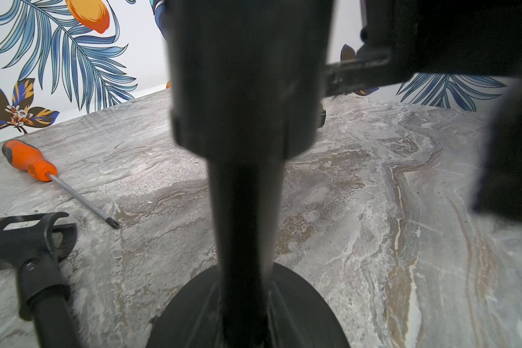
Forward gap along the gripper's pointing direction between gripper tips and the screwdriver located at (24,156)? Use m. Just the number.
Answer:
0.183
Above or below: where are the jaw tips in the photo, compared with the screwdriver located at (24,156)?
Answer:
below
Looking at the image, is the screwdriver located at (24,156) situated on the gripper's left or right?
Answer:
left
